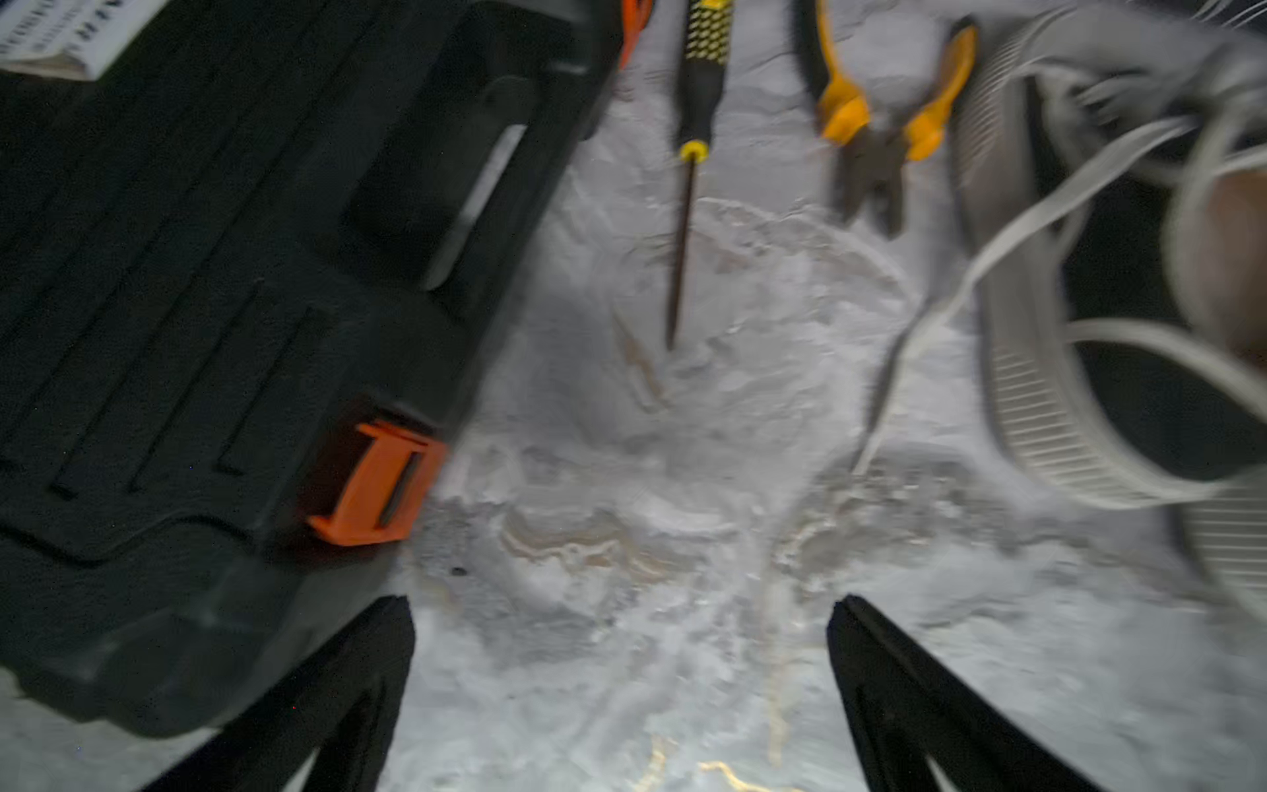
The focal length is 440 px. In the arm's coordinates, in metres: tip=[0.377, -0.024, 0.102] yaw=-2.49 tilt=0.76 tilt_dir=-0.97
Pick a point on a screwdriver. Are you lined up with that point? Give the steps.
Screwdriver: at (706, 45)
Spot straight below the gripper: (611, 571)
Error right in the picture ≈ 0.047 m
Error up in the picture ≈ 0.237 m
Picture right, in the arm's axes = (cos(yaw), sin(yaw)) = (cos(-2.49), sin(-2.49)) = (-0.795, -0.606)
Picture up, in the arm's axes = (-sin(yaw), cos(yaw)) = (0.606, -0.795)
Move = error right × picture right + error up × picture up = 0.047 × (-0.795, -0.606) + 0.237 × (0.606, -0.795) = (0.106, -0.217) m
Goal = tip + move = (0.377, -0.024) + (0.106, -0.217) = (0.483, -0.241) m
Length of the move = √(0.106² + (-0.217)²) = 0.242 m
Lined up (within 0.02 m)? 0.242 ≥ 0.02, so no
